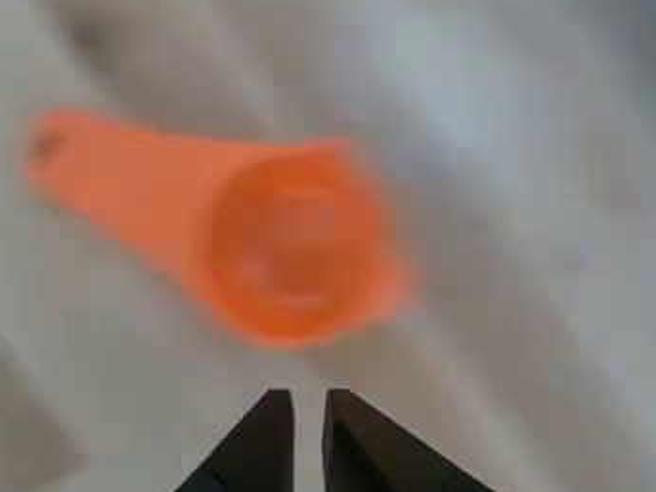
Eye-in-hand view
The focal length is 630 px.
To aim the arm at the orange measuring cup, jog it 11mm to the left and 12mm up.
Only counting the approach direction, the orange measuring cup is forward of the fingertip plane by 111mm.
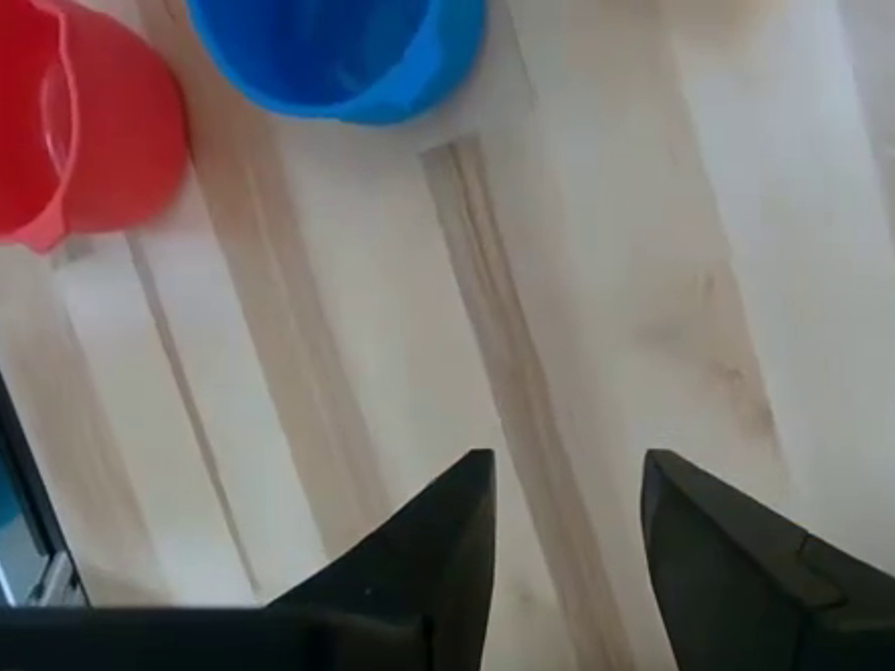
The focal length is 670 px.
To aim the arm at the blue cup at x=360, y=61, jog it 61mm to the left and 75mm up.
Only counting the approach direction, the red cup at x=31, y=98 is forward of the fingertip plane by 166mm.
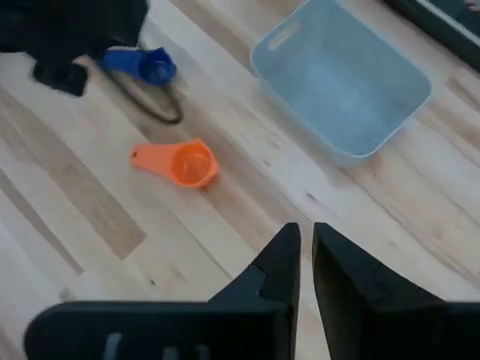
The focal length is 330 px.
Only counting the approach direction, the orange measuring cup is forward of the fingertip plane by 328mm.
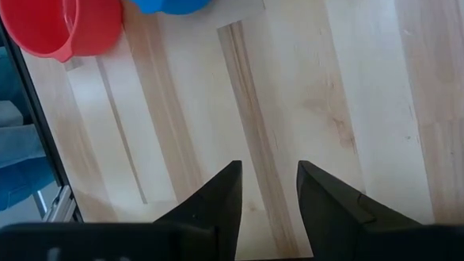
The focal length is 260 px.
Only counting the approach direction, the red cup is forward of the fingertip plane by 160mm.
